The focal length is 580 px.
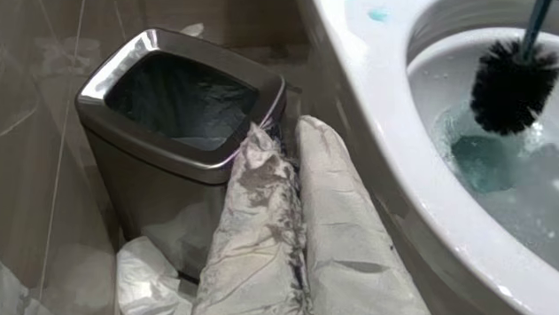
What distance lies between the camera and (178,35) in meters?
0.757

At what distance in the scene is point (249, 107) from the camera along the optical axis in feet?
2.426

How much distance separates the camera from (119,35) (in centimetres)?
107.6

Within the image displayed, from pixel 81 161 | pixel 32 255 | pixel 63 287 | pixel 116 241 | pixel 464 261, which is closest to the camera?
pixel 464 261

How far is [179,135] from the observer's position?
0.838 m

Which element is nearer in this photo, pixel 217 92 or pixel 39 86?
pixel 39 86

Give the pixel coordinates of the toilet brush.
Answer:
(512, 84)

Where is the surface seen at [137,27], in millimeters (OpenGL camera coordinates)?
(-278, 253, -1127)

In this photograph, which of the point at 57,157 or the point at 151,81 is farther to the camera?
the point at 151,81

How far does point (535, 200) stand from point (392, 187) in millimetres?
276

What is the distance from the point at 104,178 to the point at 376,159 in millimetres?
412

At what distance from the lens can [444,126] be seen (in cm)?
71.6

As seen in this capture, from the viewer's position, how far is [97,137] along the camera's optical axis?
680mm

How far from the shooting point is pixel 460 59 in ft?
2.246

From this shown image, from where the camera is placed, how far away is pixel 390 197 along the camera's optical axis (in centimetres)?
48.8

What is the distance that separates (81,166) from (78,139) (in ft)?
0.116

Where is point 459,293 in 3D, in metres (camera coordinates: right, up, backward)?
(0.137, -0.104, -0.457)

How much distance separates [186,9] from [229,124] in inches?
16.26
